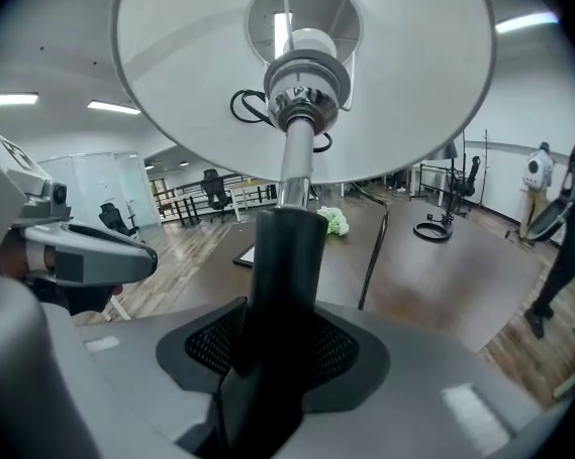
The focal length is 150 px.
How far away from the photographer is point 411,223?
55.4 centimetres

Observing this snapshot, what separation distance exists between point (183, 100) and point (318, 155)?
5.49 inches

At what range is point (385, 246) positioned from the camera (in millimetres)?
446

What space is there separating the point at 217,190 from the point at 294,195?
3.321m

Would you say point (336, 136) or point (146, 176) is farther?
point (146, 176)

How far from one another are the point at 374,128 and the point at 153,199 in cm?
512.7

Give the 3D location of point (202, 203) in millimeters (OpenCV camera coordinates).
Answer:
(-2236, -696, 3668)

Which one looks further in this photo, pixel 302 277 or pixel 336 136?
pixel 336 136

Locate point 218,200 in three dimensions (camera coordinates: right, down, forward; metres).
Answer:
(-1.436, -0.616, 2.990)

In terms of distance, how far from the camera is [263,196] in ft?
12.391

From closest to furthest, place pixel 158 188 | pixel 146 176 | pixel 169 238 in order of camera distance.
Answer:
pixel 169 238 < pixel 146 176 < pixel 158 188

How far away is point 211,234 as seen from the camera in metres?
2.635

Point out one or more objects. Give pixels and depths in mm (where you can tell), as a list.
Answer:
- black stem (284, 265): 72 mm
- shade (410, 83)

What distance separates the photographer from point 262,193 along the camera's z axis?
3753mm

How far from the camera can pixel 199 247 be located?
2.218 metres

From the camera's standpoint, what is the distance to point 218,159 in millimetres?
136

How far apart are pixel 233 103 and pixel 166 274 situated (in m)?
2.266

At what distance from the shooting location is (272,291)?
0.241 feet
